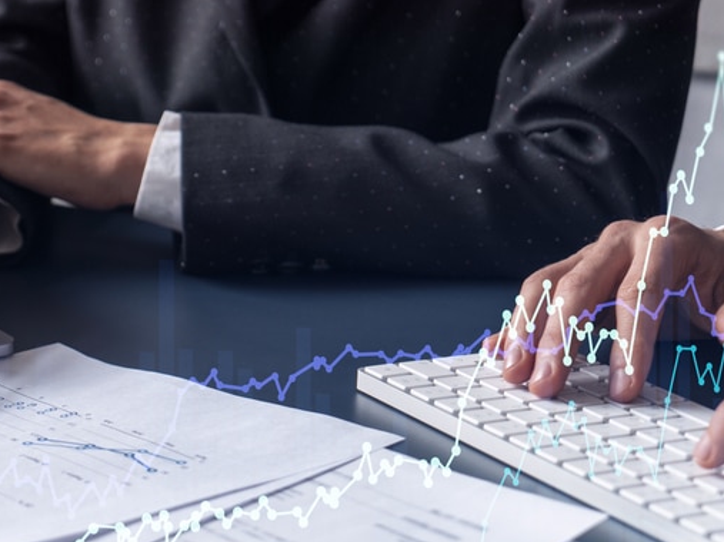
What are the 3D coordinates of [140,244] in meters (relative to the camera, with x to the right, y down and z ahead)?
(-0.17, -0.02, 1.09)

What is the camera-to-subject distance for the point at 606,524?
608 millimetres

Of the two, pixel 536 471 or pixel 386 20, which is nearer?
pixel 536 471

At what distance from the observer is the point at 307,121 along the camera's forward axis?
1.26 metres

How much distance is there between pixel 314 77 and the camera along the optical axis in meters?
1.23

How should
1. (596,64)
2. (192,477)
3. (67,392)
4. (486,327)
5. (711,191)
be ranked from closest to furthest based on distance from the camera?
(192,477) → (67,392) → (486,327) → (596,64) → (711,191)

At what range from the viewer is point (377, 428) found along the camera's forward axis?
0.72 meters

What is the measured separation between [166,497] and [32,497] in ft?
0.19

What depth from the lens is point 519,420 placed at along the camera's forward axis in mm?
698

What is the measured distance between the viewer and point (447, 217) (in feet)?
3.33

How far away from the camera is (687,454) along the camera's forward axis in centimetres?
65

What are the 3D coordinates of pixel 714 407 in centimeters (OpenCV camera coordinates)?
(18, 7, 73)

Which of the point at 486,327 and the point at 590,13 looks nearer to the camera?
the point at 486,327

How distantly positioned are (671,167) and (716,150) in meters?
0.33

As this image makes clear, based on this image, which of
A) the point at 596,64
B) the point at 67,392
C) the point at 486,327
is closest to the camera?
the point at 67,392

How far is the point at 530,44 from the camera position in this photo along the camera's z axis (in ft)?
3.70

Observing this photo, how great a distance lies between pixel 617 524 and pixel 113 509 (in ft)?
0.70

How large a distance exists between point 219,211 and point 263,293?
72mm

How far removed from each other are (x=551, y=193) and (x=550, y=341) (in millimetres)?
311

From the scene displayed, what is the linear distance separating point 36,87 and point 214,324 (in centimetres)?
45

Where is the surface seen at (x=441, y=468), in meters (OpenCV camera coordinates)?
(0.04, 0.09, 0.66)

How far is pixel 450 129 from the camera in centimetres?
126

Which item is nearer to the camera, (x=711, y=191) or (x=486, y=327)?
(x=486, y=327)
